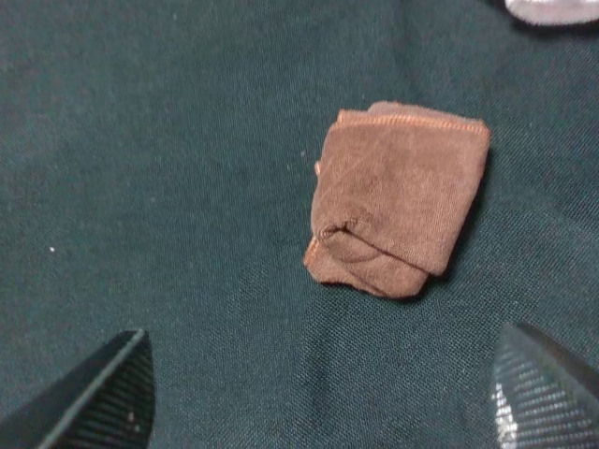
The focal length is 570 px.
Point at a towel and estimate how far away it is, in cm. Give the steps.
Position in the image: (400, 167)
Opposite edges: (370, 292), (413, 106)
Apparent size = sqrt((413 - 370)^2 + (292 - 106)^2) = 191 px
Real size: about 11.3 cm
Distance from the camera = focal length * real size / apparent size = 570 * 11.3 / 191 = 33.7 cm
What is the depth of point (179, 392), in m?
0.118
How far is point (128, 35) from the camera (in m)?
0.395
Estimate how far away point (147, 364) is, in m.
0.108
